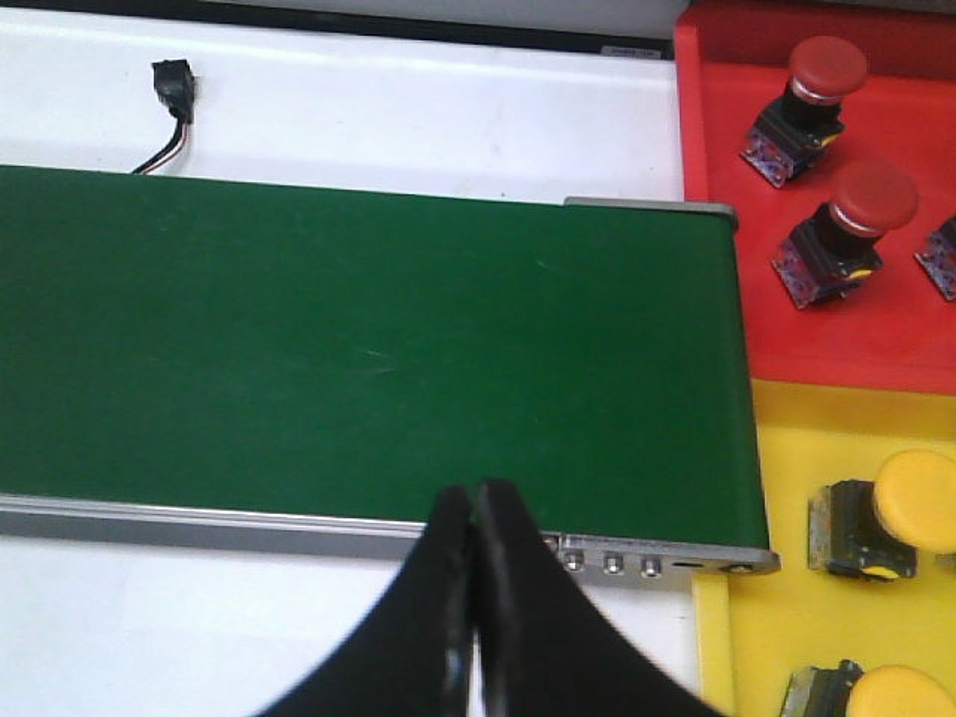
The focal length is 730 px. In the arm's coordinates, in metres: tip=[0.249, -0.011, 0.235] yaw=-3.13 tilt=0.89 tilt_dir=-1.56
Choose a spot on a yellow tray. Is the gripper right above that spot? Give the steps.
Yellow tray: pixel (768, 626)
Spot straight below the gripper: (491, 668)
Offset right in the picture ≈ 0.119 m
Offset up in the picture ≈ 0.024 m
Picture right, in the arm's axes = (cos(yaw), sin(yaw)) = (cos(-3.13), sin(-3.13)) = (-1.000, -0.012)
Picture up, in the arm's axes = (-sin(yaw), cos(yaw)) = (0.012, -1.000)
Move = offset right × picture right + offset up × picture up = 0.119 × (-1.000, -0.012) + 0.024 × (0.012, -1.000) = (-0.119, -0.025) m
Target = tip + move = (0.249, -0.011) + (-0.119, -0.025) = (0.130, -0.036) m
Distance to move = √((-0.119)² + (-0.025)²) = 0.122 m
Lined up (within 0.02 m)? 0.122 ≥ 0.02, so no
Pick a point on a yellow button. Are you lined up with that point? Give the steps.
Yellow button: pixel (914, 492)
Spot straight below the gripper: (491, 668)
Offset right in the picture ≈ 0.154 m
Offset up in the picture ≈ 0.056 m
Picture right, in the arm's axes = (cos(yaw), sin(yaw)) = (cos(-3.13), sin(-3.13)) = (-1.000, -0.012)
Picture up, in the arm's axes = (-sin(yaw), cos(yaw)) = (0.012, -1.000)
Move = offset right × picture right + offset up × picture up = 0.154 × (-1.000, -0.012) + 0.056 × (0.012, -1.000) = (-0.153, -0.058) m
Target = tip + move = (0.249, -0.011) + (-0.153, -0.058) = (0.096, -0.069) m
Distance to move = √((-0.153)² + (-0.058)²) = 0.164 m
Lined up (within 0.02 m)? 0.164 ≥ 0.02, so no
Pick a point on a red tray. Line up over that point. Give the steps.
Red tray: pixel (888, 336)
Spot straight below the gripper: (491, 668)
Offset right in the picture ≈ 0.207 m
Offset up in the picture ≈ 0.162 m
Picture right, in the arm's axes = (cos(yaw), sin(yaw)) = (cos(-3.13), sin(-3.13)) = (-1.000, -0.012)
Picture up, in the arm's axes = (-sin(yaw), cos(yaw)) = (0.012, -1.000)
Move = offset right × picture right + offset up × picture up = 0.207 × (-1.000, -0.012) + 0.162 × (0.012, -1.000) = (-0.205, -0.164) m
Target = tip + move = (0.249, -0.011) + (-0.205, -0.164) = (0.044, -0.175) m
Distance to move = √((-0.205)² + (-0.164)²) = 0.263 m
Lined up before moving (within 0.02 m)? 0.263 ≥ 0.02, so no
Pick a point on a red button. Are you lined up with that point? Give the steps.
Red button: pixel (828, 66)
Spot straight below the gripper: (491, 668)
Offset right in the picture ≈ 0.171 m
Offset up in the picture ≈ 0.267 m
Picture right, in the arm's axes = (cos(yaw), sin(yaw)) = (cos(-3.13), sin(-3.13)) = (-1.000, -0.012)
Picture up, in the arm's axes = (-sin(yaw), cos(yaw)) = (0.012, -1.000)
Move = offset right × picture right + offset up × picture up = 0.171 × (-1.000, -0.012) + 0.267 × (0.012, -1.000) = (-0.168, -0.269) m
Target = tip + move = (0.249, -0.011) + (-0.168, -0.269) = (0.081, -0.280) m
Distance to move = √((-0.168)² + (-0.269)²) = 0.317 m
Lined up (within 0.02 m)? 0.317 ≥ 0.02, so no
